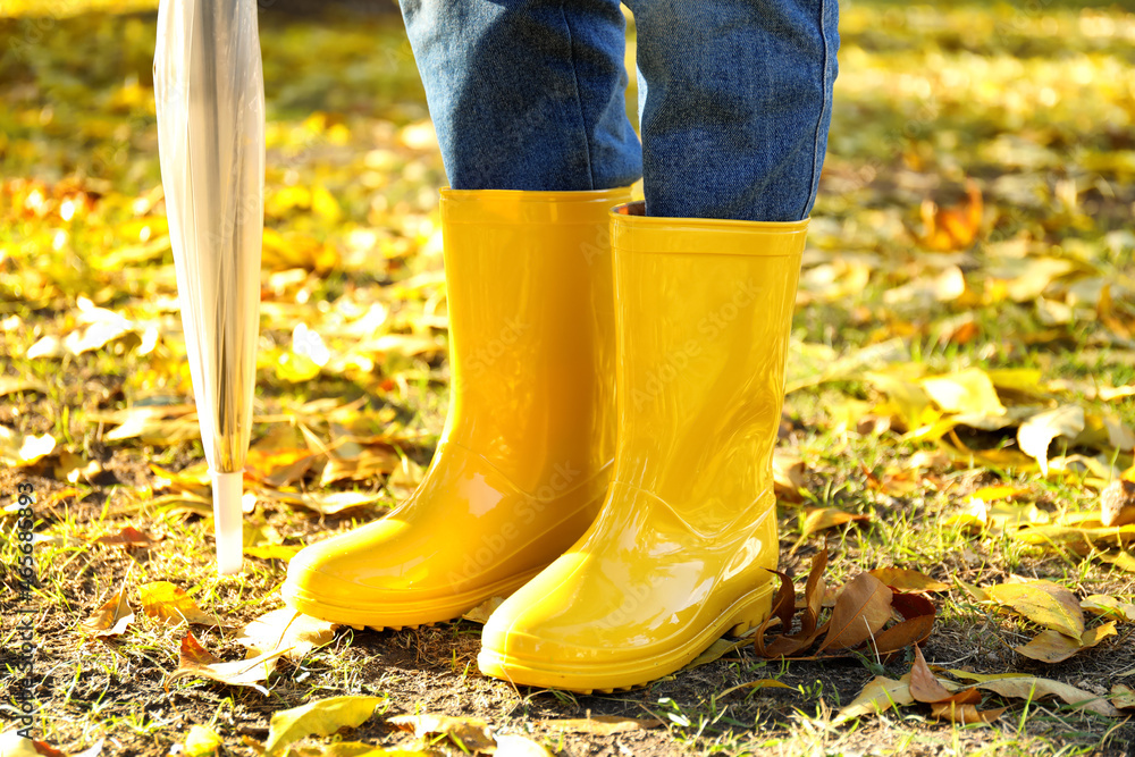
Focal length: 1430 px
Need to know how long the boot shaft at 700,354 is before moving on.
I'd guess 17.7 centimeters.
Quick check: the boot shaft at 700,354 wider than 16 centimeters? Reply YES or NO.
NO.
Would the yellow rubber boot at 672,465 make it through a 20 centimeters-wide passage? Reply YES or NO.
YES.
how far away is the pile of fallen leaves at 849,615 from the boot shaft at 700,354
My estimate is 17.2 centimeters.
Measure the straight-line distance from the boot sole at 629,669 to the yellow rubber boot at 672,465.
Roughly 12.3 centimeters.
